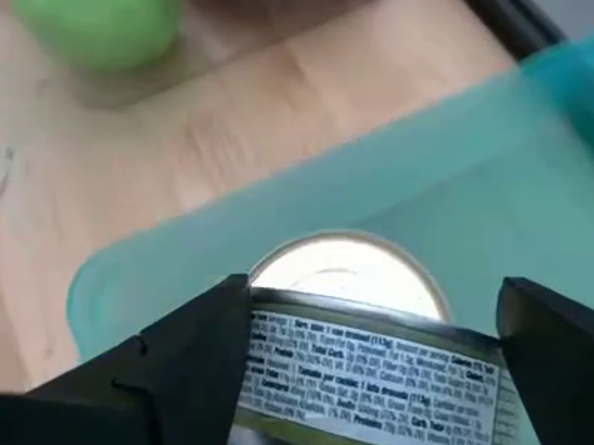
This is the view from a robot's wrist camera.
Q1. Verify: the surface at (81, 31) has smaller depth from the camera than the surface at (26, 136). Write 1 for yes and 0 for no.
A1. 1

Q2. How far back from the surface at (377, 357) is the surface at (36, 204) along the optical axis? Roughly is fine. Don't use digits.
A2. Fifteen centimetres.

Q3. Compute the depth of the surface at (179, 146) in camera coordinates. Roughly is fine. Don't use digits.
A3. Twenty-five centimetres.

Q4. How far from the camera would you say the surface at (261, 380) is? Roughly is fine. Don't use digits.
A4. Ten centimetres.

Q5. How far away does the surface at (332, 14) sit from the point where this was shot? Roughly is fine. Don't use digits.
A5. Twenty-eight centimetres.

